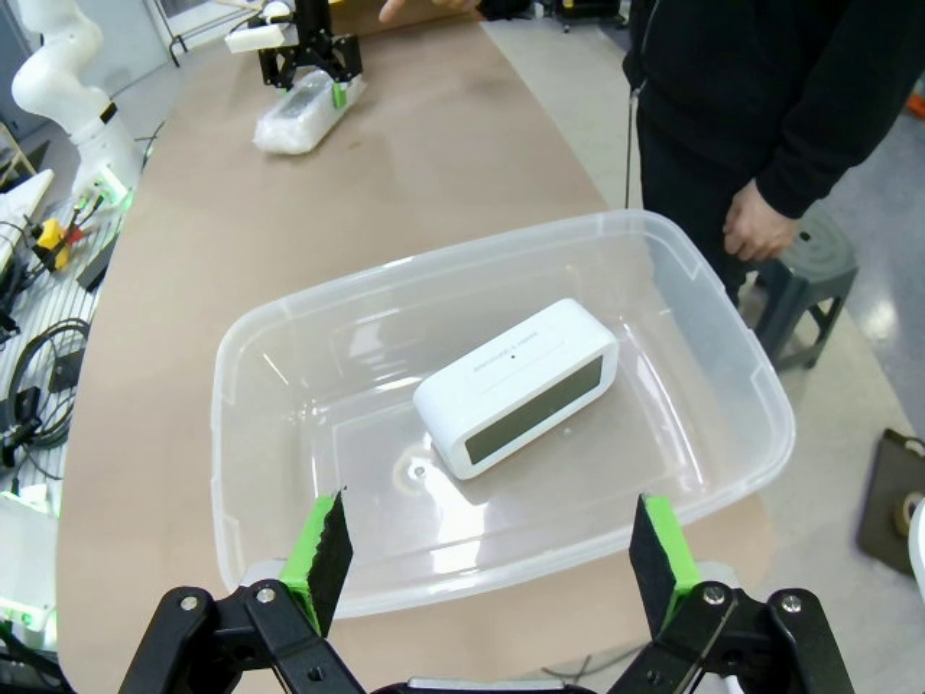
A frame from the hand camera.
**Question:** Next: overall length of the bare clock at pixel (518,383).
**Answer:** approximately 0.132 metres

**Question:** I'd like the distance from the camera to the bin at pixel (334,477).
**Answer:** approximately 0.377 metres

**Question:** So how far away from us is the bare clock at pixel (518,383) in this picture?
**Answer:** approximately 0.320 metres

